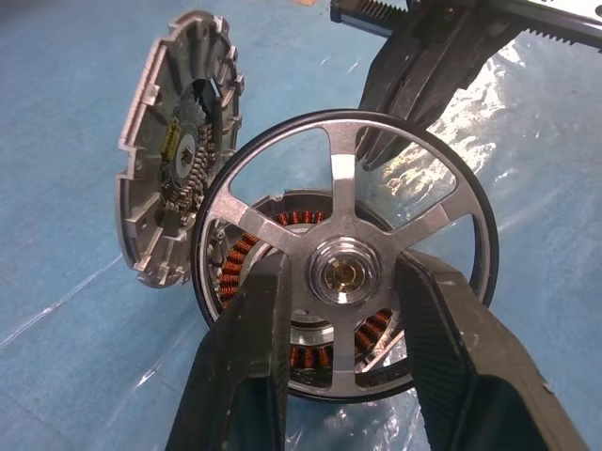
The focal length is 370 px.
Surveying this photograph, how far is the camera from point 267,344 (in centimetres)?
6.2

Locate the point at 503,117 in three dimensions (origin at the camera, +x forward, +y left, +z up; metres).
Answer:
(0.273, -0.150, 0.083)

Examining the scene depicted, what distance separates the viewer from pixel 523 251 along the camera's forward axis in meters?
0.206

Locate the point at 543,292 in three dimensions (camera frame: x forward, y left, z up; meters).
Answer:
(0.191, -0.126, -0.033)

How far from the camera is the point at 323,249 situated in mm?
92

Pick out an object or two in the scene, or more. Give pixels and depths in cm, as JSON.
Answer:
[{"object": "spoked rotor", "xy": [345, 260], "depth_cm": 9.2}]

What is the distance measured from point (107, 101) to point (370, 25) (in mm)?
196

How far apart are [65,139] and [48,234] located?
77 millimetres

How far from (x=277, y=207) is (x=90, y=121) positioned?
16.5 cm

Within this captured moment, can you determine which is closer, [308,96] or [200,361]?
[200,361]

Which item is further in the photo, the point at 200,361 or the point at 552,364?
the point at 552,364

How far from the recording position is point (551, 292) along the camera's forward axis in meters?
0.192

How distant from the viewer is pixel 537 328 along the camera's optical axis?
0.591 ft

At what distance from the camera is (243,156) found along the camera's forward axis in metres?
0.093

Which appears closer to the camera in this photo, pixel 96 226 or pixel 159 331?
pixel 159 331

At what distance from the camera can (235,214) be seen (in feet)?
0.313

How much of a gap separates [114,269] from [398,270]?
0.156 m

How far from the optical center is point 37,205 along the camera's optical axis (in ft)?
0.693
